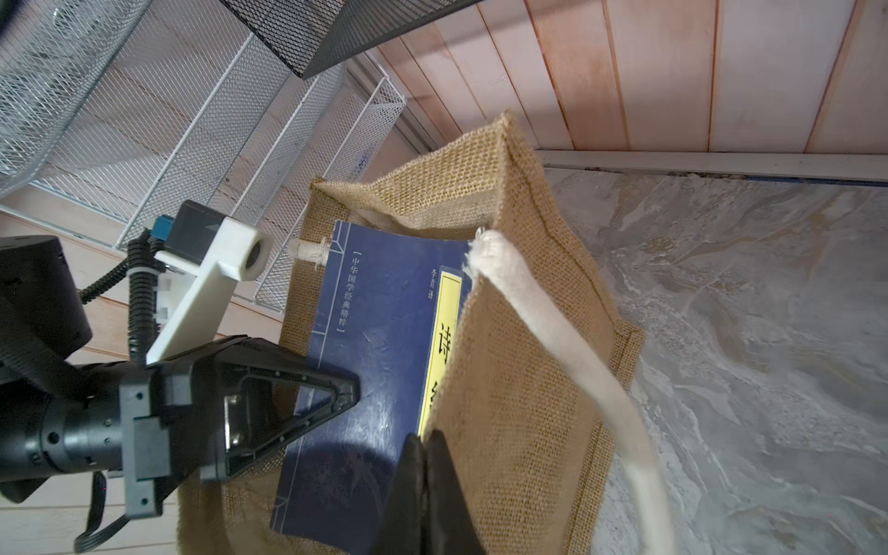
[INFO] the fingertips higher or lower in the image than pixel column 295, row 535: higher
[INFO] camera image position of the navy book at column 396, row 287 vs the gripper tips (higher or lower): higher
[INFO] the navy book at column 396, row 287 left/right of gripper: left
